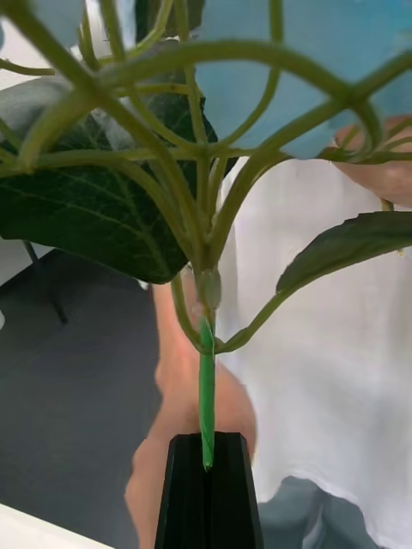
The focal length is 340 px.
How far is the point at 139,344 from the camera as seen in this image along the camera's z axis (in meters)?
1.756

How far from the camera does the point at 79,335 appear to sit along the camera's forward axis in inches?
73.99

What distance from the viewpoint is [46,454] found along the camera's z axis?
52.18 inches

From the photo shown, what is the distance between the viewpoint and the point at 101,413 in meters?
1.447

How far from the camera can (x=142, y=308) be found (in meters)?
2.009

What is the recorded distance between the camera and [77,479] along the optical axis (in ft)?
4.034

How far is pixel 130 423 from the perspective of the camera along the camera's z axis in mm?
1386

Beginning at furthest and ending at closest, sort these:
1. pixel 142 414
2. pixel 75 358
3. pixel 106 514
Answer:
pixel 75 358
pixel 142 414
pixel 106 514

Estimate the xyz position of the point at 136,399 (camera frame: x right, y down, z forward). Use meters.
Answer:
(-0.288, 0.545, 1.480)

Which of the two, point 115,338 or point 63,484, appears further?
point 115,338

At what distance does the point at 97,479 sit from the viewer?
1216 millimetres

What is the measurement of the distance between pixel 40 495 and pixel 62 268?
1657 millimetres

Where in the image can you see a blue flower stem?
(207, 395)

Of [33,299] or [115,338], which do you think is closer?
[115,338]

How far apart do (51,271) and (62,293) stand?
1.205 ft

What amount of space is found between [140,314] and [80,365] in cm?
44.0

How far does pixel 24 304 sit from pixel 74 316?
436mm

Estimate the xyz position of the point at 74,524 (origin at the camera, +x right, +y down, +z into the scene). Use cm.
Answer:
(-42.3, 82.9, 110.9)
